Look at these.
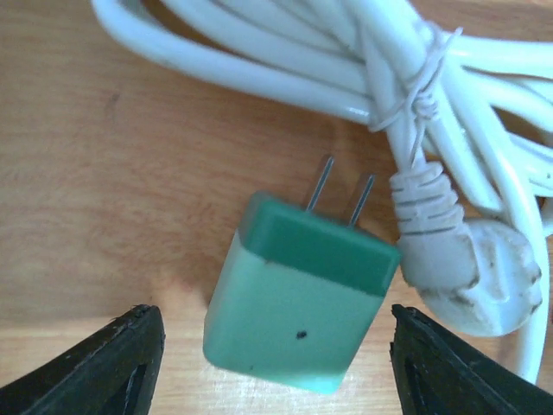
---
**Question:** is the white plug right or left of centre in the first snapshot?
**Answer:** Right.

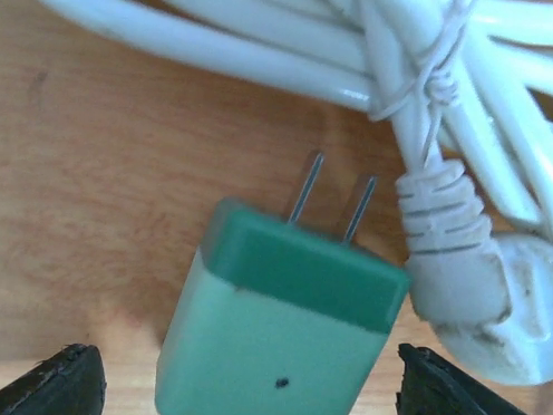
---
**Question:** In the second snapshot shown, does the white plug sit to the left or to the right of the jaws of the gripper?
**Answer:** Right.

